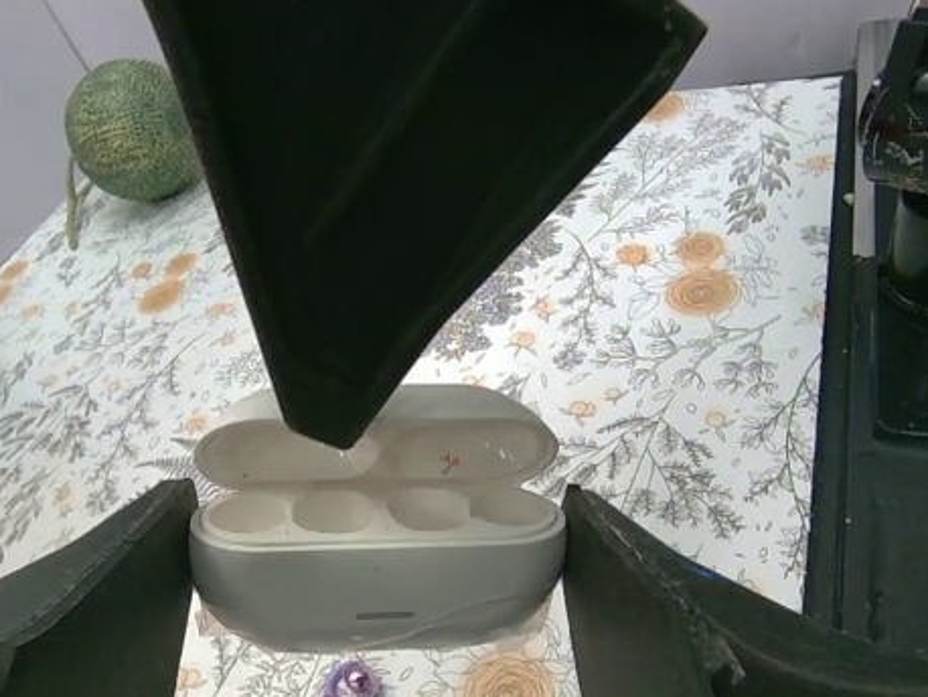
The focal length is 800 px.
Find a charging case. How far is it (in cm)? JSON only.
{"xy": [398, 541], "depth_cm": 13.1}
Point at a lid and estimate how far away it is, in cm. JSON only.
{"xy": [438, 432], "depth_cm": 14.6}
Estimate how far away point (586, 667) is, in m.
0.123
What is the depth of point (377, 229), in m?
0.110
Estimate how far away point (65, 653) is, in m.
0.083
